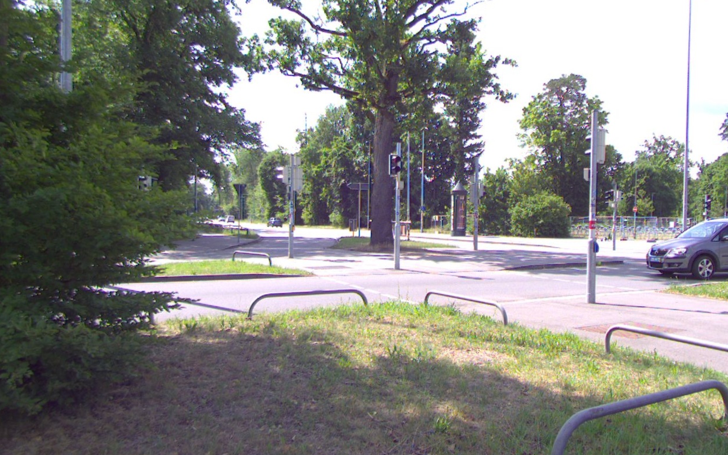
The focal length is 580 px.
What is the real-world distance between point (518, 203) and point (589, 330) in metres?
50.1

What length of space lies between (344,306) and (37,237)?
5.04 m

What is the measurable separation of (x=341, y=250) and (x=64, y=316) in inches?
709

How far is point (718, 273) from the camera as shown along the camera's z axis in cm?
1538

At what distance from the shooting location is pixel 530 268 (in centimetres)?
1646

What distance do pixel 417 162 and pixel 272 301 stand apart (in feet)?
224

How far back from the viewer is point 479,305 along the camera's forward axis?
387 inches

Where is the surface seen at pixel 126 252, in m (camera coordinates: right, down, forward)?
(-1.68, 0.17, 4.17)

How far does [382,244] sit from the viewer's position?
23.9 meters

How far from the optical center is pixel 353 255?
63.7ft

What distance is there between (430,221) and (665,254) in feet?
187

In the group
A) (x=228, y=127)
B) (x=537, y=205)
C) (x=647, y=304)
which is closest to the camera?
(x=647, y=304)

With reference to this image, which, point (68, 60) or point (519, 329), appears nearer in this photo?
point (68, 60)

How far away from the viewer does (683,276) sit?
576 inches

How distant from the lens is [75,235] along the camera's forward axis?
3842 millimetres

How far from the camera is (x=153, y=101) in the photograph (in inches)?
1243

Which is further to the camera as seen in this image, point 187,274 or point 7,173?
point 187,274

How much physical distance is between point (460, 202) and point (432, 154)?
58.3ft

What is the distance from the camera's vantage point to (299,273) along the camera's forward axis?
13.6 m

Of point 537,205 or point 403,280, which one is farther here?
point 537,205

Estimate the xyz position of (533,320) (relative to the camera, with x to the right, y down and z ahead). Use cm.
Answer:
(245, 128, 819)

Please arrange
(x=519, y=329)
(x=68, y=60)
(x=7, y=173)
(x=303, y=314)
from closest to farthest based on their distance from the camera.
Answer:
(x=7, y=173)
(x=68, y=60)
(x=519, y=329)
(x=303, y=314)

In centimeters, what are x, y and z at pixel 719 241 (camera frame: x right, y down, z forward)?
(970, 38, 1532)
